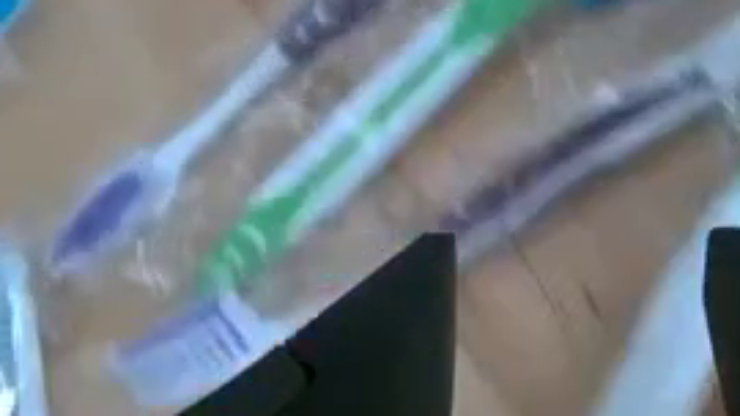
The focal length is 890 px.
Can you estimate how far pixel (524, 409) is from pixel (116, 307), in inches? 3.7
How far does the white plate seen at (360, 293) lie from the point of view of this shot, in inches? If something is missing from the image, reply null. null
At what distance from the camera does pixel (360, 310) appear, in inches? 3.3
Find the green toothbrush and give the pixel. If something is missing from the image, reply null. (637, 370)
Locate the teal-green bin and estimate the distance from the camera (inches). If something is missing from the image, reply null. null
